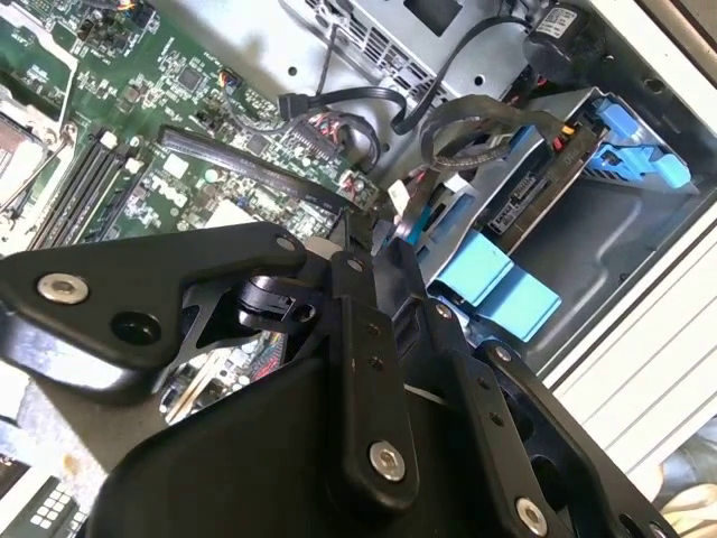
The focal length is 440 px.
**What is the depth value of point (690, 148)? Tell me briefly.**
Its depth is about 7.0in.

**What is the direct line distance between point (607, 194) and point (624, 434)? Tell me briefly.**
~11.1in

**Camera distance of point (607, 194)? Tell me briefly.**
About 9.7in from the camera.

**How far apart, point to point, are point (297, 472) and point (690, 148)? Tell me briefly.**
Close to 7.9in.

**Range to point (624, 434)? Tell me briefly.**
Maybe 16.3in.

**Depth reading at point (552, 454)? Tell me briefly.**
Estimated at 3.7in.

